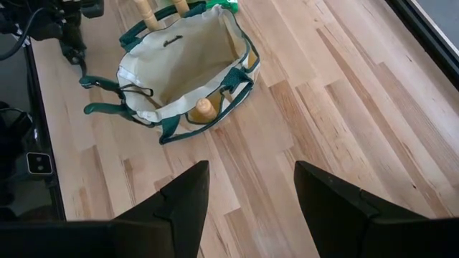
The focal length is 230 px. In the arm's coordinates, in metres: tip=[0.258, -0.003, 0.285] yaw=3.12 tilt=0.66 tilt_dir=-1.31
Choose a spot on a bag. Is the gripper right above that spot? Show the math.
Bag: pixel (191, 61)
Spot straight below the gripper: (277, 186)
Offset right in the image ≈ -0.141 m
Offset up in the image ≈ 0.214 m
Image right, in the arm's axes = (cos(yaw), sin(yaw)) = (cos(3.12), sin(3.12)) = (-1.000, 0.022)
Image up, in the arm's axes = (-sin(yaw), cos(yaw)) = (-0.022, -1.000)
Move = offset right · image right + offset up · image up = -0.141 · (-1.000, 0.022) + 0.214 · (-0.022, -1.000) = (0.136, -0.217) m
New position = tip + move = (0.258, -0.003) + (0.136, -0.217) = (0.394, -0.220) m
Distance to move = √(0.136² + (-0.217)²) = 0.256 m
Lined up (within 0.02 m)? 0.256 ≥ 0.02, so no
